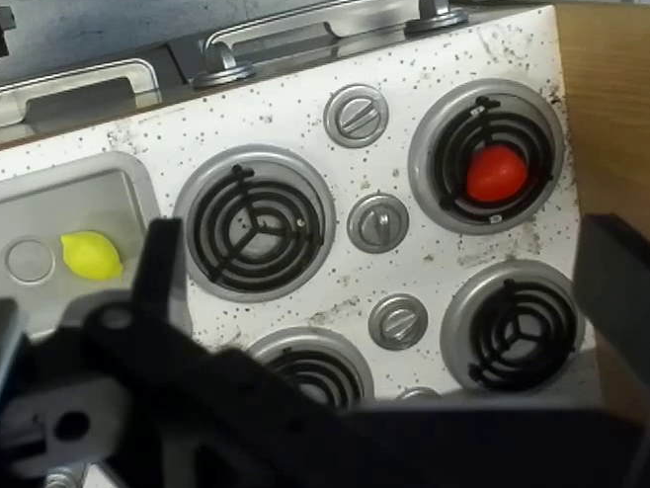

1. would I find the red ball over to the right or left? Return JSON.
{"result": "right"}
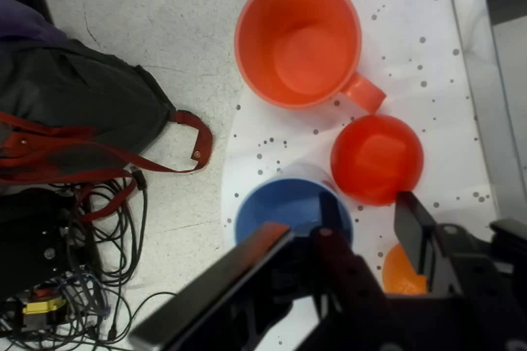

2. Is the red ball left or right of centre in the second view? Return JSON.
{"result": "right"}
